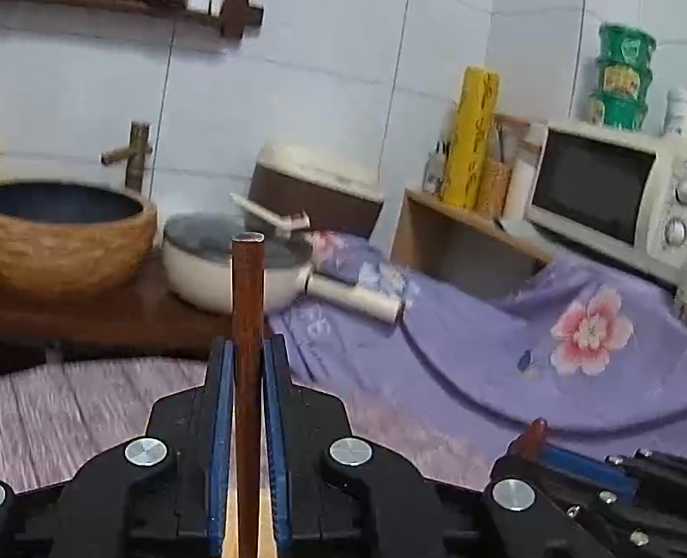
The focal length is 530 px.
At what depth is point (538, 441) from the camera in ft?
0.650

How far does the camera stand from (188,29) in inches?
42.49

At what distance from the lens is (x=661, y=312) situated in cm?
76.3

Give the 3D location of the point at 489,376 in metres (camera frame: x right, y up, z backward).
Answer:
(0.261, -0.176, -0.900)

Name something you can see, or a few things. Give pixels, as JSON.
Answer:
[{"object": "single dark wooden chopstick", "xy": [245, 462]}]

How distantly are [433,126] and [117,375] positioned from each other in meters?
1.117

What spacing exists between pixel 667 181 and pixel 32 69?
133.9 cm

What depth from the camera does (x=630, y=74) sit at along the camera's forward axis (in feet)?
3.181

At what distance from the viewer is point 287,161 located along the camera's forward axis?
1089 mm

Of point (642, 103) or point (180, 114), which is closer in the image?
point (642, 103)

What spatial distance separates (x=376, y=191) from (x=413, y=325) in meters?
0.391

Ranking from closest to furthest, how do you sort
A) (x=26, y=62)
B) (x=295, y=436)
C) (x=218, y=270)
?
(x=295, y=436) < (x=218, y=270) < (x=26, y=62)

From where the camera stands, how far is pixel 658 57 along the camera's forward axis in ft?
3.721

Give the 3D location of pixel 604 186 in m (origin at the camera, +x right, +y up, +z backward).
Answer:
(0.545, 0.170, -0.980)

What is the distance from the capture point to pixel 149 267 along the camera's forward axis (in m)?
1.035

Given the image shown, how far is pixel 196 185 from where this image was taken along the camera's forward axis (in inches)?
48.22

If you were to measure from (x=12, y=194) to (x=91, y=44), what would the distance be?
0.393 metres

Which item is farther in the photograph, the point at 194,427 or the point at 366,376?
the point at 366,376
